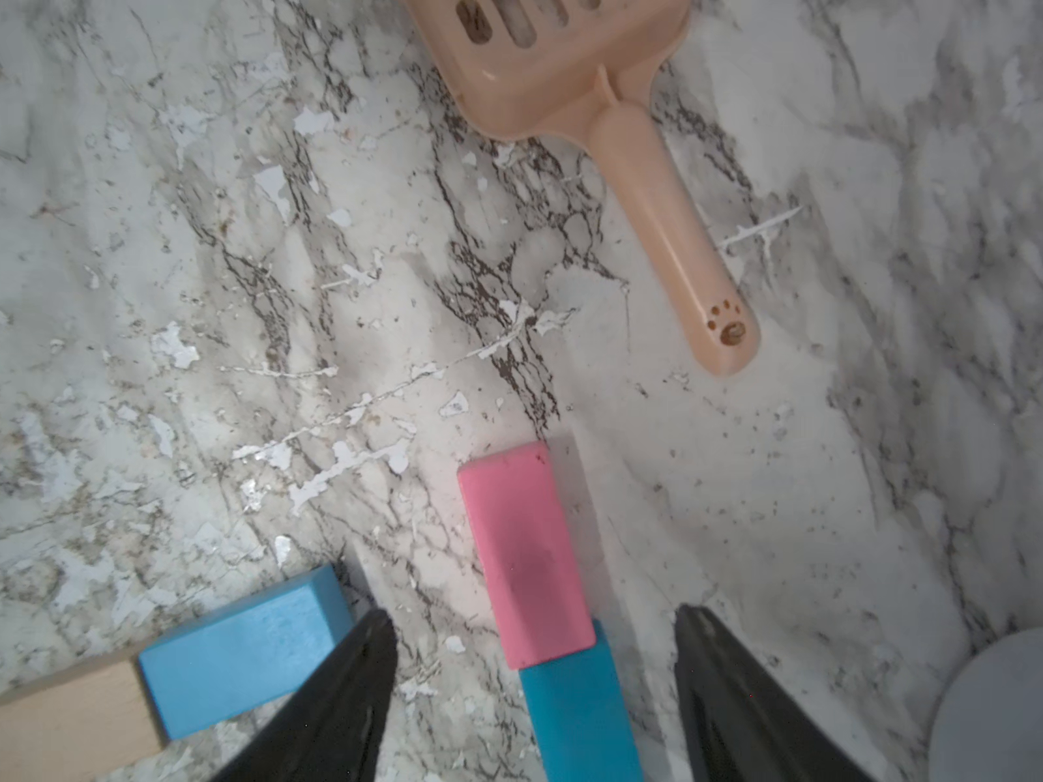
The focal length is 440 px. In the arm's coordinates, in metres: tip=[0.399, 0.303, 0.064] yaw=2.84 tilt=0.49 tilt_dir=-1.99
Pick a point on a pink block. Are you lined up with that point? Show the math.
Pink block: pixel (519, 530)
Where the gripper would land: (519, 567)
Offset right in the picture ≈ 0.001 m
Offset up in the picture ≈ 0.011 m
Picture right, in the arm's axes = (cos(yaw), sin(yaw)) = (cos(2.84), sin(2.84)) = (-0.955, 0.297)
Picture up, in the arm's axes = (-sin(yaw), cos(yaw)) = (-0.297, -0.955)
Move = offset right × picture right + offset up × picture up = 0.001 × (-0.955, 0.297) + 0.011 × (-0.297, -0.955) = (-0.004, -0.010) m
Goal = tip + move = (0.399, 0.303) + (-0.004, -0.010) = (0.395, 0.293) m
Distance to move = √((-0.004)² + (-0.010)²) = 0.011 m
Lined up (within 0.02 m)? 0.011 < 0.02, so yes
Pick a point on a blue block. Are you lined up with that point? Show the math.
Blue block: pixel (237, 658)
Where the gripper would land: (519, 567)
Offset right in the picture ≈ -0.086 m
Offset up in the picture ≈ -0.027 m
Picture right, in the arm's axes = (cos(yaw), sin(yaw)) = (cos(2.84), sin(2.84)) = (-0.955, 0.297)
Picture up, in the arm's axes = (-sin(yaw), cos(yaw)) = (-0.297, -0.955)
Move = offset right × picture right + offset up × picture up = -0.086 × (-0.955, 0.297) + (-0.027) × (-0.297, -0.955) = (0.090, 0.000) m
Goal = tip + move = (0.399, 0.303) + (0.090, 0.000) = (0.489, 0.303) m
Distance to move = √(0.090² + 0.000²) = 0.090 m
Lined up (within 0.02 m)? 0.090 ≥ 0.02, so no
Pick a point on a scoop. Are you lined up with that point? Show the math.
Scoop: pixel (545, 66)
Where the gripper would land: (519, 567)
Offset right in the picture ≈ 0.006 m
Offset up in the picture ≈ 0.136 m
Picture right, in the arm's axes = (cos(yaw), sin(yaw)) = (cos(2.84), sin(2.84)) = (-0.955, 0.297)
Picture up, in the arm's axes = (-sin(yaw), cos(yaw)) = (-0.297, -0.955)
Move = offset right × picture right + offset up × picture up = 0.006 × (-0.955, 0.297) + 0.136 × (-0.297, -0.955) = (-0.046, -0.128) m
Goal = tip + move = (0.399, 0.303) + (-0.046, -0.128) = (0.353, 0.175) m
Distance to move = √((-0.046)² + (-0.128)²) = 0.136 m
Lined up (within 0.02 m)? 0.136 ≥ 0.02, so no
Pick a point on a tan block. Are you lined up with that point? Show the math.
Tan block: pixel (72, 726)
Where the gripper would land: (519, 567)
Offset right in the picture ≈ -0.136 m
Offset up in the picture ≈ -0.047 m
Picture right, in the arm's axes = (cos(yaw), sin(yaw)) = (cos(2.84), sin(2.84)) = (-0.955, 0.297)
Picture up, in the arm's axes = (-sin(yaw), cos(yaw)) = (-0.297, -0.955)
Move = offset right × picture right + offset up × picture up = -0.136 × (-0.955, 0.297) + (-0.047) × (-0.297, -0.955) = (0.144, 0.004) m
Goal = tip + move = (0.399, 0.303) + (0.144, 0.004) = (0.543, 0.307) m
Distance to move = √(0.144² + 0.004²) = 0.144 m
Lined up (within 0.02 m)? 0.144 ≥ 0.02, so no
